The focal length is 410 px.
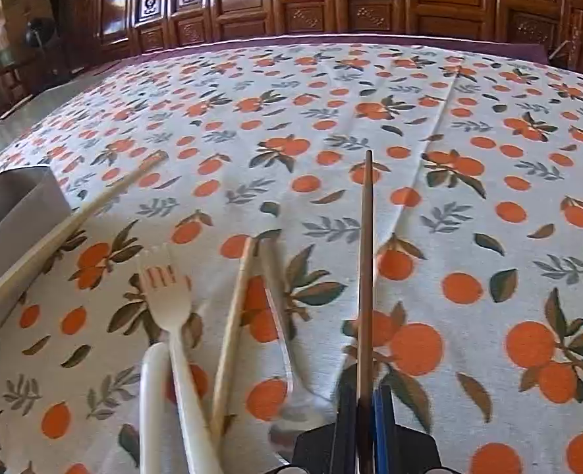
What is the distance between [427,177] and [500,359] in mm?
149

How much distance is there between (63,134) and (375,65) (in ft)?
1.478

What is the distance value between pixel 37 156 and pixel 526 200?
58.6 cm

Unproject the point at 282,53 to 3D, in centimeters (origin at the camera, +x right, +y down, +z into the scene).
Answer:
(-2.4, -29.1, 60.0)

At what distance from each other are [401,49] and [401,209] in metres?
0.409

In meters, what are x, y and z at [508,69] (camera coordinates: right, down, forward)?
(0.274, -0.237, 0.455)

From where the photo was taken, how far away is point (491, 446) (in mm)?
126

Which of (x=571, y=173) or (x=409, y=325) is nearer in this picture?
(x=409, y=325)

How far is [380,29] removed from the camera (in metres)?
1.128

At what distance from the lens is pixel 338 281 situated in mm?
208

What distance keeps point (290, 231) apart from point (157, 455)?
0.147 meters

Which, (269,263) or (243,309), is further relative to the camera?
(269,263)

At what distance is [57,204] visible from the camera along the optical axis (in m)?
0.283

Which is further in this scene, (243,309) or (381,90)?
(381,90)

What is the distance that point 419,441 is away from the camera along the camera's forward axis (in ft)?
0.284

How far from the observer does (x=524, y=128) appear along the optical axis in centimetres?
31.8

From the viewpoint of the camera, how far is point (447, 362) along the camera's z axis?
16.0 cm

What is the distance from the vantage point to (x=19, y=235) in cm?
24.9

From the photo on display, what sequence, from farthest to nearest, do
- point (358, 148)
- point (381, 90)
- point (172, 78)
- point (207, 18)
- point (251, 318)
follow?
1. point (207, 18)
2. point (172, 78)
3. point (381, 90)
4. point (358, 148)
5. point (251, 318)

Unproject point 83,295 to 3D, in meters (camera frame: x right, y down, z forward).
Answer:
(-0.137, 0.032, 0.240)

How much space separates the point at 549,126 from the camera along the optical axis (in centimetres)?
31.7

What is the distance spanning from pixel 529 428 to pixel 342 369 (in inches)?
3.32

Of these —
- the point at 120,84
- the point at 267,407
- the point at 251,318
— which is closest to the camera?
the point at 267,407
